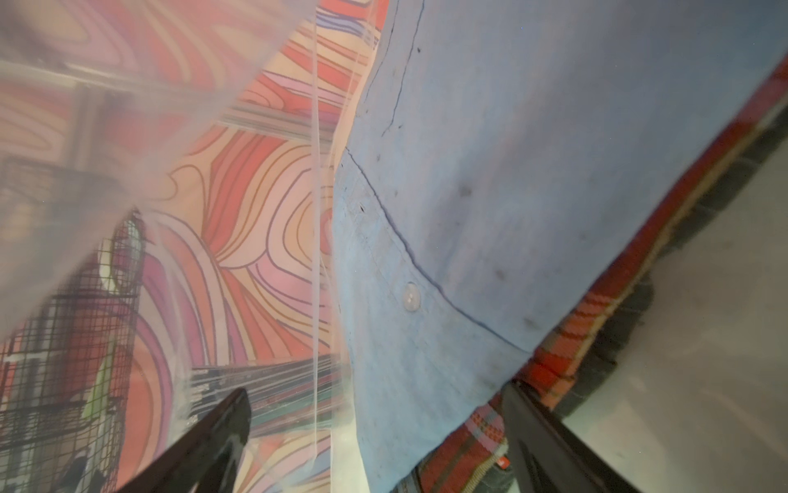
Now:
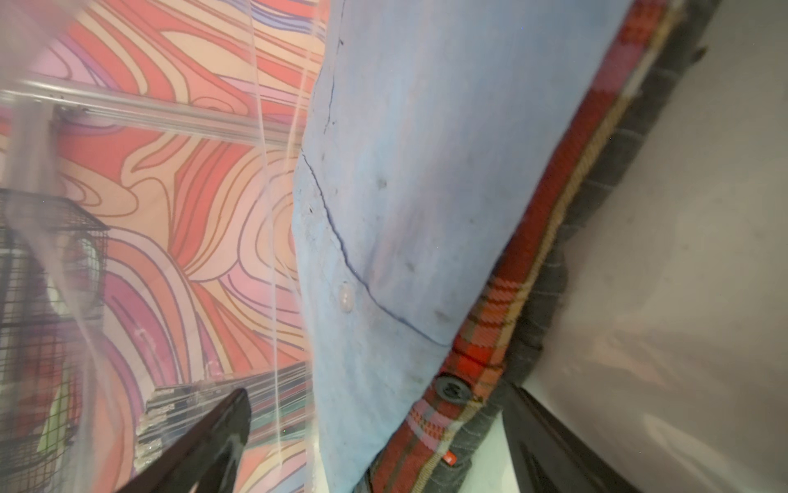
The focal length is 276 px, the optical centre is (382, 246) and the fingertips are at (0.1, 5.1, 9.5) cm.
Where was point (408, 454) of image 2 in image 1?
[464, 454]
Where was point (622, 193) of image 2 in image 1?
[723, 218]
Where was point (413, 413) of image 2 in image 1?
[474, 415]
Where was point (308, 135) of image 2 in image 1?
[357, 135]
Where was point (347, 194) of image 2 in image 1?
[417, 198]
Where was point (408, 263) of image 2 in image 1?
[497, 270]
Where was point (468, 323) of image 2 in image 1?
[552, 333]
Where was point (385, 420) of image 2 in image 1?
[447, 418]
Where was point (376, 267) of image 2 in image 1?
[454, 272]
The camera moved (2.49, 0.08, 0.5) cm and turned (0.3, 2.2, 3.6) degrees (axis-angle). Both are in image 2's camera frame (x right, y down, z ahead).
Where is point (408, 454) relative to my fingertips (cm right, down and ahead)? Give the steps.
In image 1: (464, 454)
Lens distortion: small
With the camera's turn undone = (464, 454) rotated by (-0.3, -2.2, -3.6) degrees = (466, 449)
Parallax in x = 466 − 408 = 58 px
Pixels from centre = 466 − 382 = 84 px
Depth = (focal length × move right − pixels from centre × move ahead) / parallax = (276 × 2.49 − 84 × 0.5) / 58 = (687.24 − 42) / 58 = 645.24 / 58 = 11.1 cm
Right of the camera ≈ 1.1 cm
Down from the camera ≈ 7.8 cm
Offset = (right, down, depth) − fingertips = (1.1, 7.8, 11.1) − (0.1, 5.1, 9.5) = (1.0, 2.7, 1.6) cm
Is that point where the fingertips would close? no
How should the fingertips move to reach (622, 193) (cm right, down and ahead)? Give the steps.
In image 1: (723, 218)
Lens distortion: small
With the camera's turn undone = (723, 218) rotated by (-0.3, -2.2, -3.6) degrees = (695, 201)
Parallax in x = 695 − 622 = 73 px
Pixels from centre = 695 − 382 = 313 px
Depth = (focal length × move right − pixels from centre × move ahead) / parallax = (276 × 2.49 − 313 × 0.5) / 73 = (687.24 − 156.5) / 73 = 530.74 / 73 = 7.3 cm
Right of the camera = (x − centre x) × depth / focal length = (622 − 382) × 7.3 / 276 = 6.3 cm
Down from the camera = (y − centre y) × depth / focal length = (193 − 246) × 7.3 / 276 = -1.4 cm
Offset = (right, down, depth) − fingertips = (6.3, -1.4, 7.3) − (0.1, 5.1, 9.5) = (6.2, -6.5, -2.2) cm
Is that point where the fingertips would close? no
